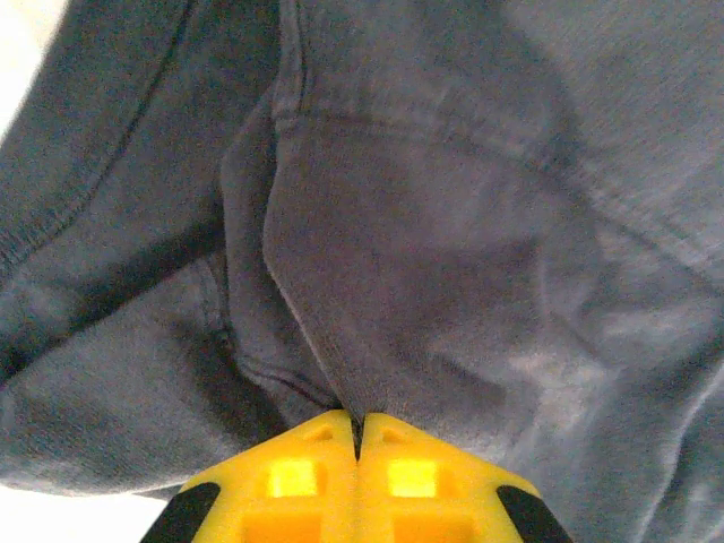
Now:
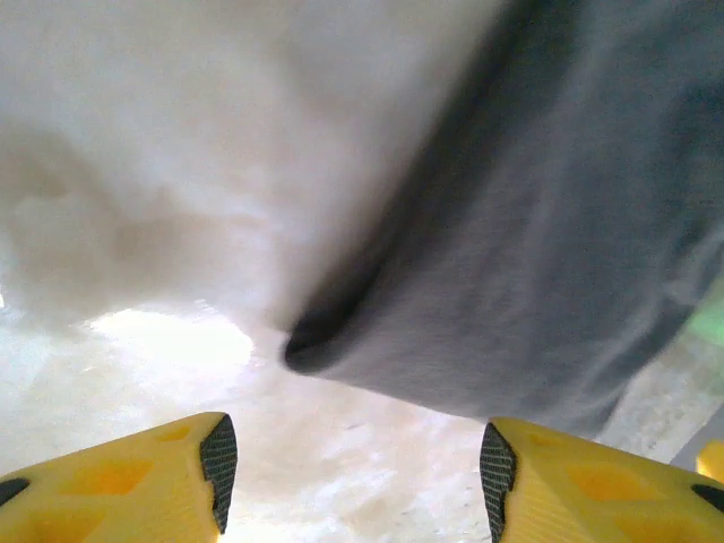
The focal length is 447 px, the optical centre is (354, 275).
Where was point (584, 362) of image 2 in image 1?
out of view
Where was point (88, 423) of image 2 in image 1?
out of view
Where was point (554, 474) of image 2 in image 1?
on the gripper
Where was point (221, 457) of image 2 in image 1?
on the gripper
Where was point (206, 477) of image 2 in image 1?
on the gripper
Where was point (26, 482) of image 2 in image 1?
on the gripper
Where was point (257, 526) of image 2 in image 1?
out of view
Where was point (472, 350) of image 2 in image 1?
out of view
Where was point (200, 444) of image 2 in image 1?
on the gripper
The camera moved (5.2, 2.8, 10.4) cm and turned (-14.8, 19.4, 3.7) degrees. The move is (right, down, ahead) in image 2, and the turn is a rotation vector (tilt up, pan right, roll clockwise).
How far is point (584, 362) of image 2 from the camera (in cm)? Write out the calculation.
Same point in image 1: out of view, so can't triangulate
Depth by eye ≈ 19.5 cm
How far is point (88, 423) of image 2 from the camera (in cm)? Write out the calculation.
Same point in image 1: out of view, so can't triangulate
Depth by eye ≈ 11.4 cm
